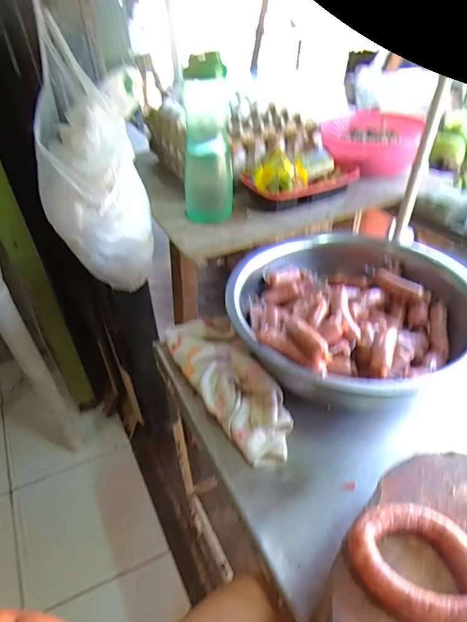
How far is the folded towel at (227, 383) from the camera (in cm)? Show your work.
Opposite edges: (180, 324), (286, 462)
Actual size: about 27.5 cm
Size in the image = sqrt((286 - 180)^2 + (462 - 324)^2) = 174 px
Focal length: about 410 px
Distance from the camera = focal length * actual size / size in the image = 410 * 27.5 / 174 = 64.8 cm
